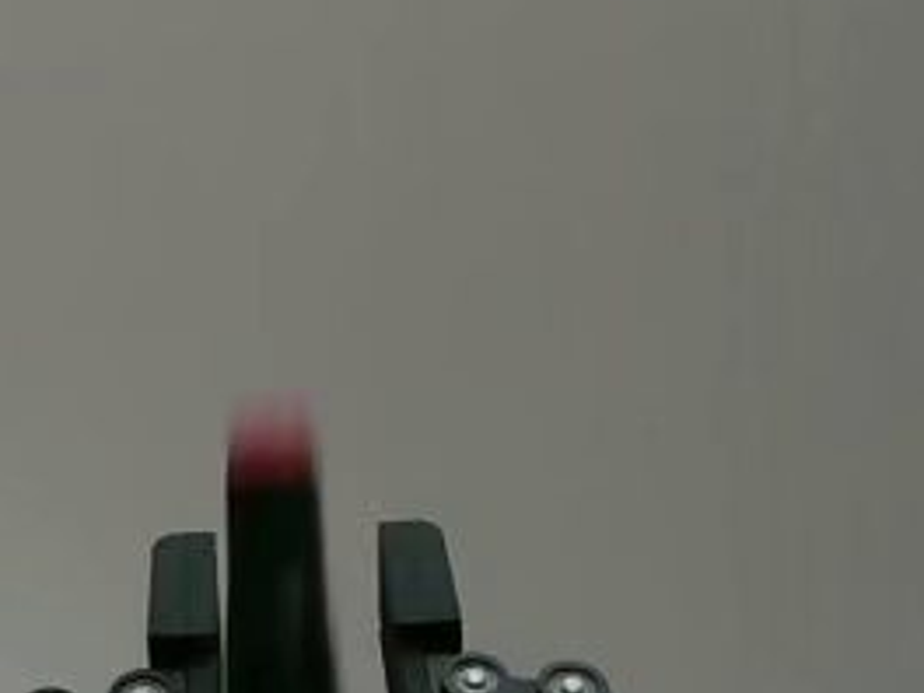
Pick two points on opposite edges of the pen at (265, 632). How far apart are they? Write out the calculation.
Actual size ~ 1.2 cm
Endpoints: (224, 634), (329, 630)
Size in the image = sqrt((329 - 224)**2 + (634 - 630)**2) = 105 px
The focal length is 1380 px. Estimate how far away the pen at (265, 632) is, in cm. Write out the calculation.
Distance from the camera = focal length * actual size / size in the image = 1380 * 1.2 / 105 = 15.8 cm
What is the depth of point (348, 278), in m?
0.408
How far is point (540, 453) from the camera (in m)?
0.383
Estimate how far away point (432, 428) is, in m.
0.400
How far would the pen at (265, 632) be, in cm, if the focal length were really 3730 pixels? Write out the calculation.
Distance from the camera = focal length * actual size / size in the image = 3730 * 1.2 / 105 = 42.6 cm
